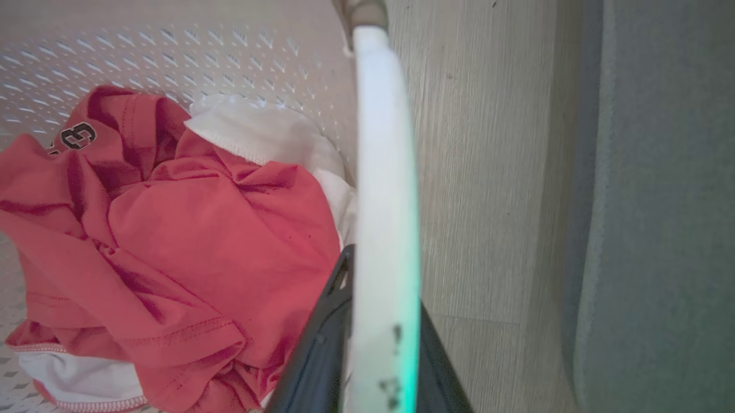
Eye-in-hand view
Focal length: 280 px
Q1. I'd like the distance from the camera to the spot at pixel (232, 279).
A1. 17.6 centimetres

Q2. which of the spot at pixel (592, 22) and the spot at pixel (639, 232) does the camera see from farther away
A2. the spot at pixel (592, 22)

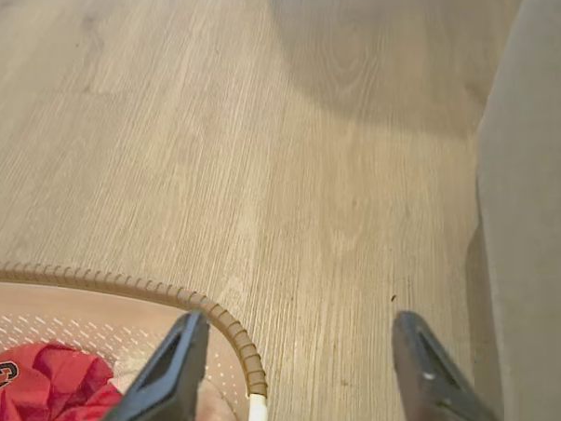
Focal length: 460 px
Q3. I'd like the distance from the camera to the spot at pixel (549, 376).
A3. 20.4 centimetres

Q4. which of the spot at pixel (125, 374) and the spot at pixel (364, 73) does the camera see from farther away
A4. the spot at pixel (364, 73)

